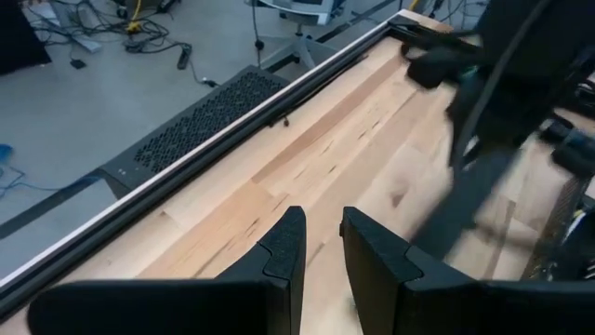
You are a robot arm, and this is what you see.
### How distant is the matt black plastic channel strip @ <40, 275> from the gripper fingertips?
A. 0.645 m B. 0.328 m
B

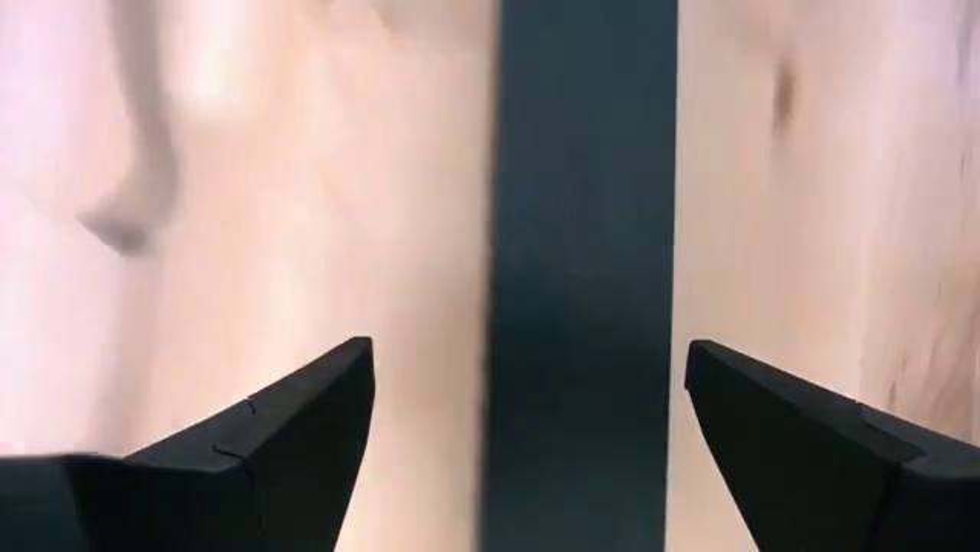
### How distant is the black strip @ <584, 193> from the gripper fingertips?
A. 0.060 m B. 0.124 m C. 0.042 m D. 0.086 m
D

